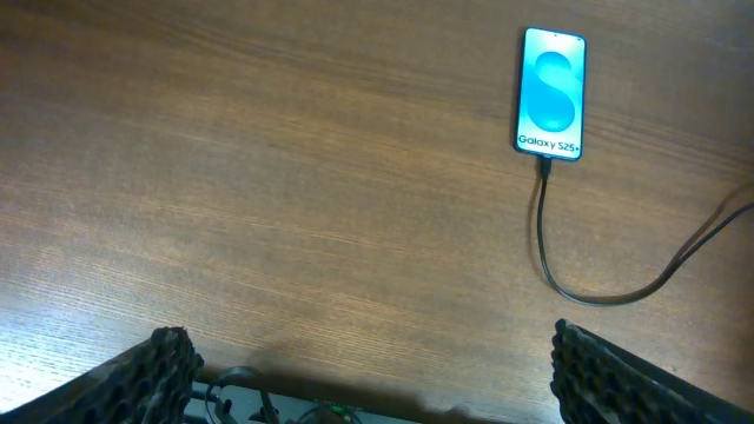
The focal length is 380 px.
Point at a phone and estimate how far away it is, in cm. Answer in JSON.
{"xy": [554, 66], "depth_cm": 43.7}
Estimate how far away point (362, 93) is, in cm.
41.6
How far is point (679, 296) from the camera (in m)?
0.401
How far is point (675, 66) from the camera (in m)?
0.462
